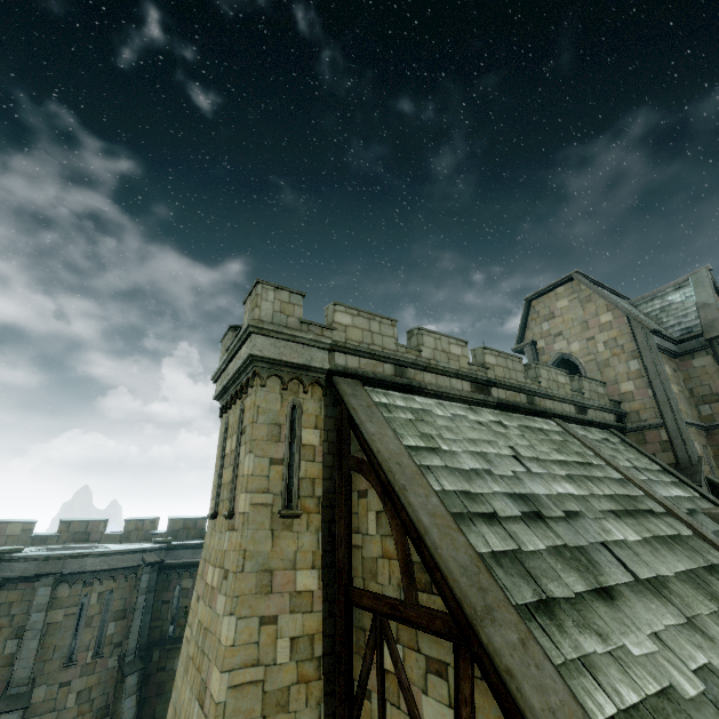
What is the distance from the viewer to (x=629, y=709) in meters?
4.51

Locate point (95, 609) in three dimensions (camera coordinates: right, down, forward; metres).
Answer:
(-11.75, 11.16, 16.13)

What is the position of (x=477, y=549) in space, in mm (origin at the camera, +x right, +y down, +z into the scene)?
(1925, 3118, 5978)

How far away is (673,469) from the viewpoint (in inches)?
592

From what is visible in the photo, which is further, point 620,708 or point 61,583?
point 61,583

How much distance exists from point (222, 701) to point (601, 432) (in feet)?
51.7

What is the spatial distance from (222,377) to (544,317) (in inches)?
729

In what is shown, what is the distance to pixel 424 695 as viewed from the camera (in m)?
5.35

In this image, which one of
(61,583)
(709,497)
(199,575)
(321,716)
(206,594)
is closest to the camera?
(321,716)

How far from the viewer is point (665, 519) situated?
1005 cm

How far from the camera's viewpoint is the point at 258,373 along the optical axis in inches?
333

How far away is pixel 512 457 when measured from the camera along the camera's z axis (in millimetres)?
9683

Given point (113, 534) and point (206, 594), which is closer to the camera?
point (206, 594)

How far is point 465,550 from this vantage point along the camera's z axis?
5.64m

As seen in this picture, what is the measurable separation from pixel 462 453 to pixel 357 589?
375cm

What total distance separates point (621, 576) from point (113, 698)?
2119 centimetres

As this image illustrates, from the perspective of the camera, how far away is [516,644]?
451 centimetres

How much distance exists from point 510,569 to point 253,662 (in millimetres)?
4784

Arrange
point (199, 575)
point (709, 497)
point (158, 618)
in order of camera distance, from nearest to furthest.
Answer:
point (199, 575) < point (709, 497) < point (158, 618)

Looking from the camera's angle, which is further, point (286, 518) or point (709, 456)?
point (709, 456)

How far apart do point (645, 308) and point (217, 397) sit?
22965 mm

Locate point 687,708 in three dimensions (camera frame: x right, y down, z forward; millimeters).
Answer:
(4367, 4653, 4863)

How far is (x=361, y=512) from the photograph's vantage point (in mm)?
7620
